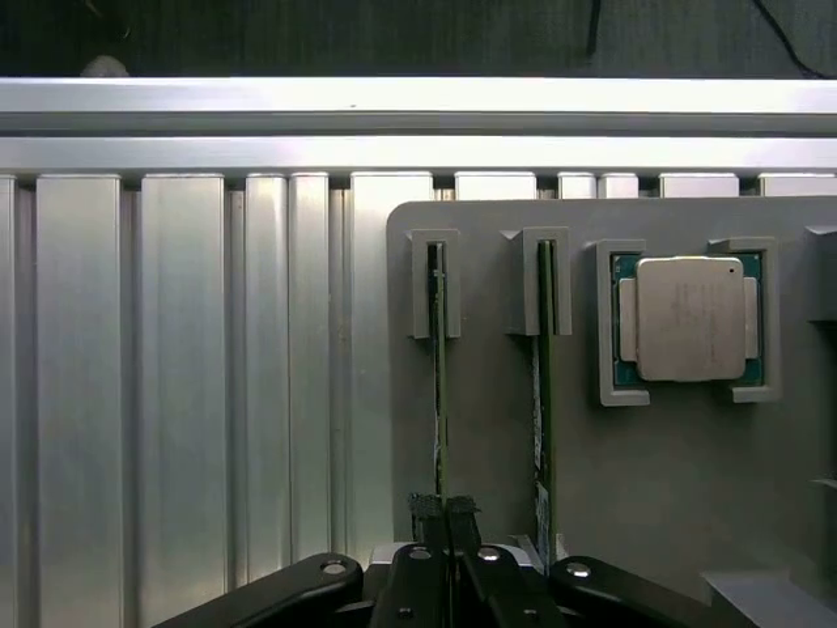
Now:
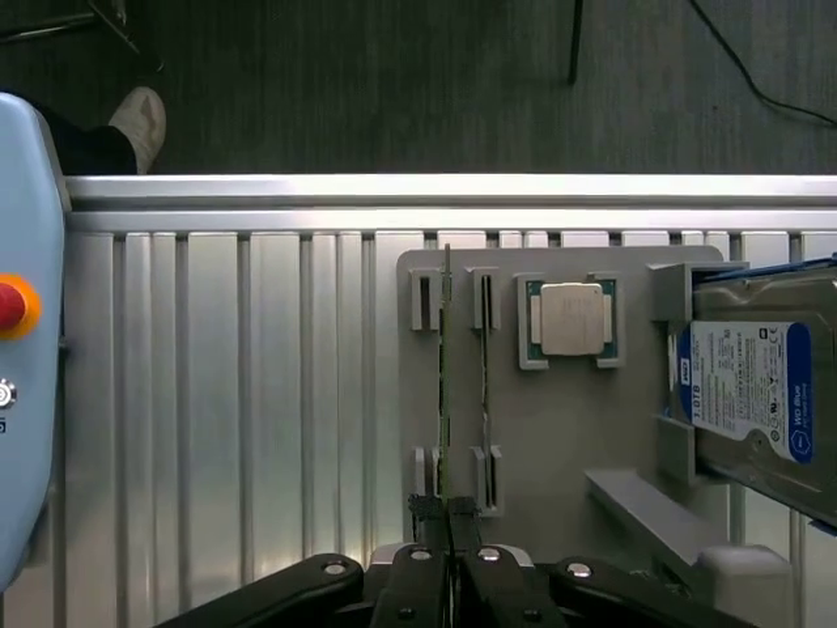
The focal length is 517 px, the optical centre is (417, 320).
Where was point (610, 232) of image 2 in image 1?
[740, 175]
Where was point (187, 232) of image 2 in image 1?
[35, 173]
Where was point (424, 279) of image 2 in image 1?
[434, 247]
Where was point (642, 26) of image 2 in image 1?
out of view
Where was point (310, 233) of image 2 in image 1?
[243, 175]
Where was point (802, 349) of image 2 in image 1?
out of view
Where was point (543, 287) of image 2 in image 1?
[641, 262]
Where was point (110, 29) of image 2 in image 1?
out of view
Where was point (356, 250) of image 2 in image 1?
[319, 203]
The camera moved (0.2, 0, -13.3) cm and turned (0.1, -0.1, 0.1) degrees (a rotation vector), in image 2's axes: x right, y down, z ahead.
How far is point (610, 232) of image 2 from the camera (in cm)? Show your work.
In image 1: (740, 175)
Lens distortion: small
With the camera's turn undone = (740, 175) rotated by (-0.1, 0.1, -0.1) degrees = (741, 175)
Shift in x = 741 − 610 = 131 px
Pixels from centre = 741 − 417 = 324 px
Depth = (focal length × move right − pixels from centre × move ahead) / shift = (517 × 0.2 − 324 × (-13.3)) / 131 = (103.4 − (-4309.2)) / 131 = 4412.6 / 131 = 33.7 cm
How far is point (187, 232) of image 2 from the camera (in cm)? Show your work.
In image 1: (35, 173)
Lens distortion: small
With the camera's turn undone = (35, 173) rotated by (-0.1, 0.1, -0.1) degrees = (36, 175)
Shift in x = 36 − 187 = -151 px
Pixels from centre = 36 − 417 = -381 px
Depth = (focal length × move right − pixels from centre × move ahead) / shift = (517 × 0.2 − (-381) × (-13.3)) / (-151) = (103.4 − 5067.3) / (-151) = -4963.9 / (-151) = 32.9 cm
